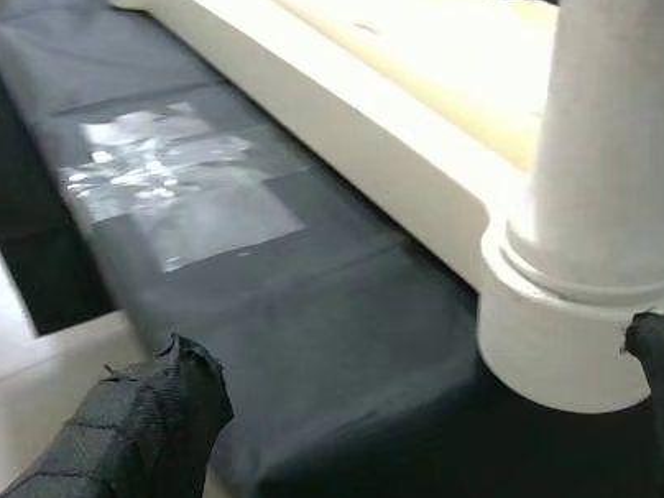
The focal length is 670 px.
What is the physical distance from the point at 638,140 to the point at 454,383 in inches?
3.56

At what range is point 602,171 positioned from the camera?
15.0 centimetres

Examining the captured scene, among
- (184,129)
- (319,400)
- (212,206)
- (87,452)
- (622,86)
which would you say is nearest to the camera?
(87,452)

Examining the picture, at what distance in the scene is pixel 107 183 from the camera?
0.312 metres

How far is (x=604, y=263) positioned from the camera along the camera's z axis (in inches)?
6.11

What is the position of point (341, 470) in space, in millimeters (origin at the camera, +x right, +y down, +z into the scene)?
(3, 62, 183)

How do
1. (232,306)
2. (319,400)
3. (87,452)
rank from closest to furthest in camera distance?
1. (87,452)
2. (319,400)
3. (232,306)

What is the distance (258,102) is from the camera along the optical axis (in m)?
0.379

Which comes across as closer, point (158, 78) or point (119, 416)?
point (119, 416)

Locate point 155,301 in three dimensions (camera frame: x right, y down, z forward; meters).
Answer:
(-0.060, 0.018, 0.236)

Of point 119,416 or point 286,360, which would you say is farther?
point 286,360

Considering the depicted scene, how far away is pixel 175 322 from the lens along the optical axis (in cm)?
22.6

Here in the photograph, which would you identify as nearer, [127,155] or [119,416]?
[119,416]

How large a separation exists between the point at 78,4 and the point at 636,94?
0.547 meters

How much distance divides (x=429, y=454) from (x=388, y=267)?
7.6 centimetres

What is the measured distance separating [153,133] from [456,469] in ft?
0.787

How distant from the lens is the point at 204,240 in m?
0.268

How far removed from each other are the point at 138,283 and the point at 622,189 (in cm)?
16.9

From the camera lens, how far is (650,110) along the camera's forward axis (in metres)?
0.140

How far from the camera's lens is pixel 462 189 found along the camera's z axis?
221 millimetres

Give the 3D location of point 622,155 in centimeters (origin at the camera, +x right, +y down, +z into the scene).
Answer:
(6.6, -2.1, 14.6)

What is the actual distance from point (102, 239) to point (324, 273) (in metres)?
0.094

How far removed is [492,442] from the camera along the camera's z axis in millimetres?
205
